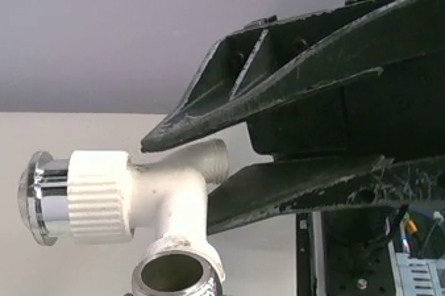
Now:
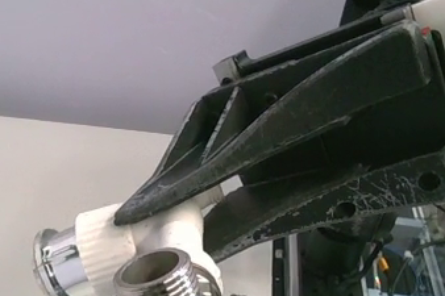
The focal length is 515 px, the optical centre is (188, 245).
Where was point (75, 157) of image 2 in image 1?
[99, 146]
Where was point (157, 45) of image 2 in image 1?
[171, 25]
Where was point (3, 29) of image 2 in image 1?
[19, 25]
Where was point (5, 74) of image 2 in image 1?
[26, 70]
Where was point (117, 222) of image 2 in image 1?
moved
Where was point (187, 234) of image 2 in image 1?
moved
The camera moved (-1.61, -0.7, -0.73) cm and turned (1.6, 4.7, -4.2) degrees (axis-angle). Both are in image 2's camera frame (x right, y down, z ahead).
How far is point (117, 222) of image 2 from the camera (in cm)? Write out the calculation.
Match in image 1: it moved, so can't triangulate
Estimated depth: about 19.8 cm
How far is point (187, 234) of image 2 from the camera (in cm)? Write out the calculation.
Match in image 1: it moved, so can't triangulate
Estimated depth: about 18.0 cm
